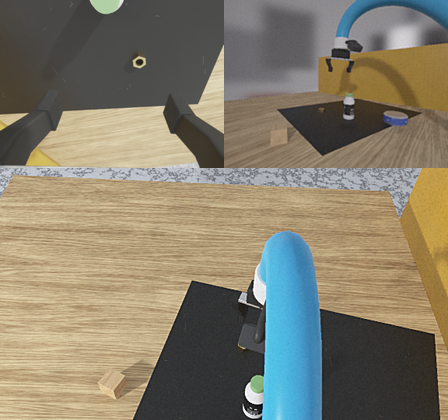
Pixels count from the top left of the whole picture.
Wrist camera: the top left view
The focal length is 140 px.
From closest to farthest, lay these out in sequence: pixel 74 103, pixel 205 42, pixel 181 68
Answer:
pixel 205 42, pixel 181 68, pixel 74 103

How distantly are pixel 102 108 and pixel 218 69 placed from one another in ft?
0.991

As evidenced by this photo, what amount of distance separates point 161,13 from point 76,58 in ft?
0.611

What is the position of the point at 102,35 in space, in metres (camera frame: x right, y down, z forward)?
(-0.018, -0.093, 0.278)

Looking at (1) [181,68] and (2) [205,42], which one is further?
(1) [181,68]

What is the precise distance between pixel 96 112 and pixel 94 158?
0.994ft

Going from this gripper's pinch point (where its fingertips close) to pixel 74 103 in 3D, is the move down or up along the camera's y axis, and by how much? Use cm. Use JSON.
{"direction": "down", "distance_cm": 4.0}

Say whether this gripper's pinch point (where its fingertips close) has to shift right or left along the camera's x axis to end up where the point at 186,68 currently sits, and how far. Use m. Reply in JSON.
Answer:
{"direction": "right", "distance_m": 0.167}

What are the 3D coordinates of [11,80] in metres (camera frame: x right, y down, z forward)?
(-0.244, -0.007, 0.350)

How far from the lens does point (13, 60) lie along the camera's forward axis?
1.030 ft

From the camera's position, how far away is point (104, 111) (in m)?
0.421

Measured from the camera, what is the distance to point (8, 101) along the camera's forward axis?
395 mm

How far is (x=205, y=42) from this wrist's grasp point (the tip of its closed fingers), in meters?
0.266

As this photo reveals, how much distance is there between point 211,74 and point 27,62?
1.371 ft

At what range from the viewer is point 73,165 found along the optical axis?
26.38 inches

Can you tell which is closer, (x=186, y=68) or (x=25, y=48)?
(x=25, y=48)

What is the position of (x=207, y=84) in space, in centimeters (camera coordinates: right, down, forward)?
(23.4, 0.0, 35.4)

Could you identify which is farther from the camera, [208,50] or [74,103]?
[74,103]

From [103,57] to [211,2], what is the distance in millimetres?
212

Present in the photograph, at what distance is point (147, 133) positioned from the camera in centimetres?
49.5

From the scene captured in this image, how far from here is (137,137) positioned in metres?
0.510

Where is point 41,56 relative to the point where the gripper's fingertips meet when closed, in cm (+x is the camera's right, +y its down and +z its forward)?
(-15.2, -7.4, 18.7)

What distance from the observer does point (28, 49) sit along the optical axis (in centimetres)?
29.7

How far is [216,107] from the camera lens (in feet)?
1.339

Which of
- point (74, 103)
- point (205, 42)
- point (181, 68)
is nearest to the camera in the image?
point (205, 42)

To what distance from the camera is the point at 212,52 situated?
300mm

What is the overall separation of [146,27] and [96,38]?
3.79 inches
